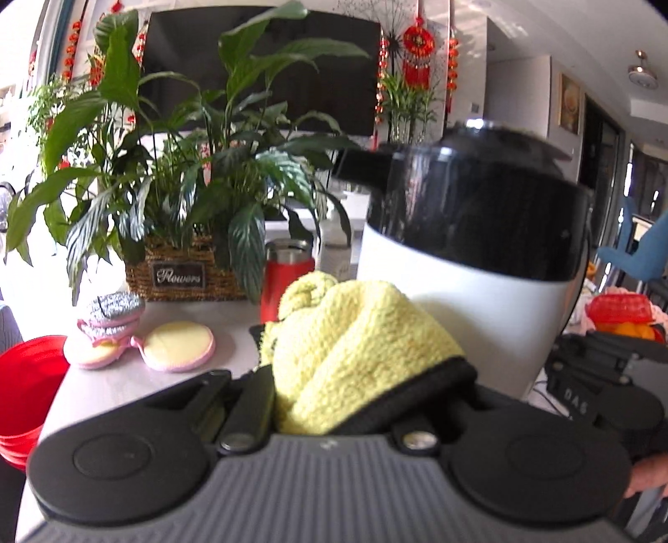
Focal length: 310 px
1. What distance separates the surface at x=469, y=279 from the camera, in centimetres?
Estimated at 11.1 centimetres.
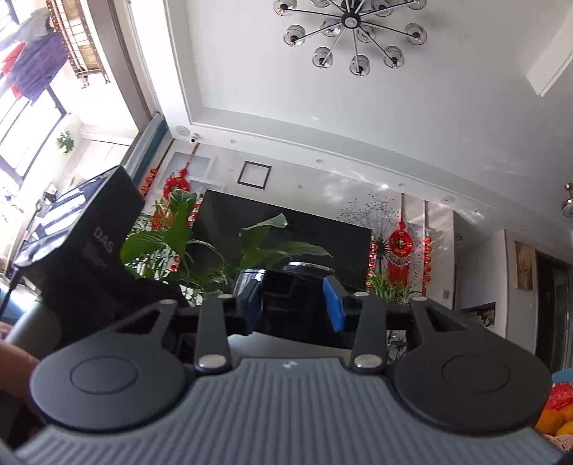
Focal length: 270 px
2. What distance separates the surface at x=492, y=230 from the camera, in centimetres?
Estimated at 297.8 centimetres.
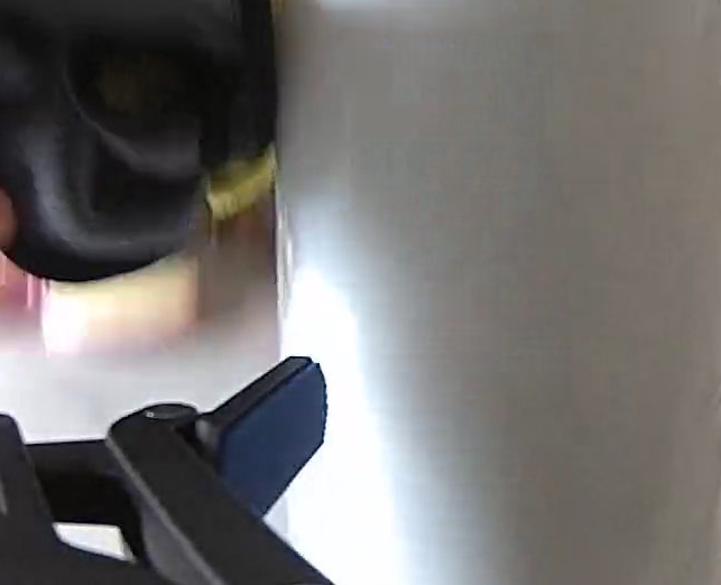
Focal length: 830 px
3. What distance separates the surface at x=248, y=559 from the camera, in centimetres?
Estimated at 7.1 centimetres.
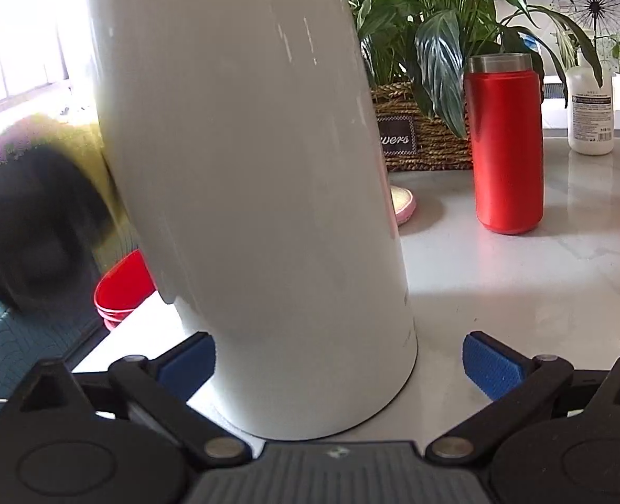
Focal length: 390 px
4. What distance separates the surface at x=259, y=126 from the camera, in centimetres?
Estimated at 11.3 centimetres.
